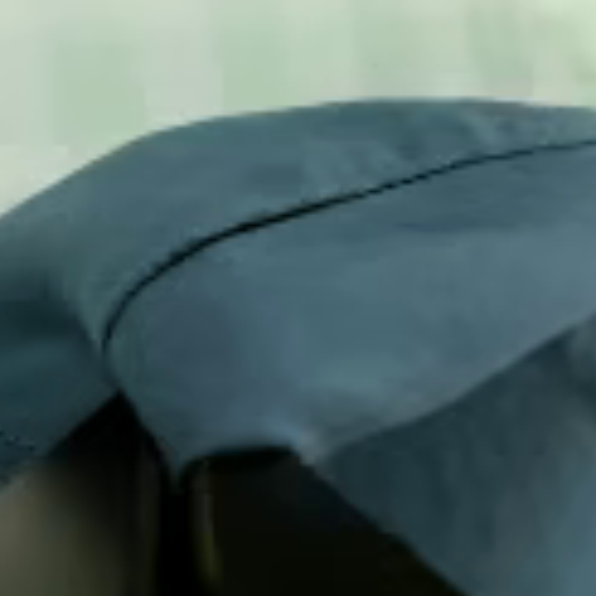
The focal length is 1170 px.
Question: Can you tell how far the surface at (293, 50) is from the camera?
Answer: Somewhere near 485 millimetres.

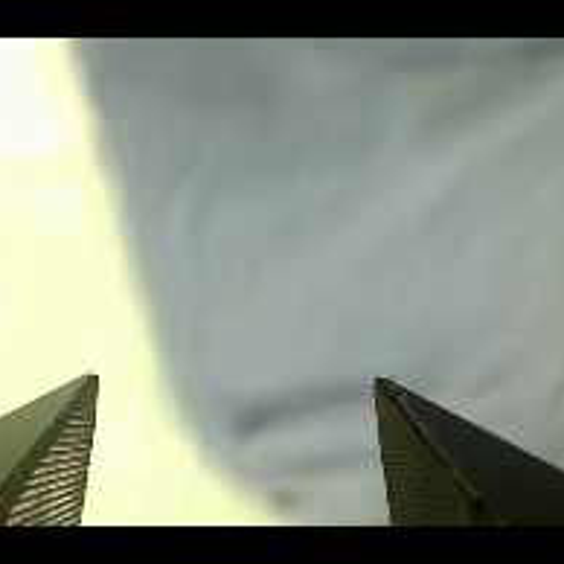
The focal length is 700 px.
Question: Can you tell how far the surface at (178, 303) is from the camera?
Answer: Somewhere near 235 millimetres.

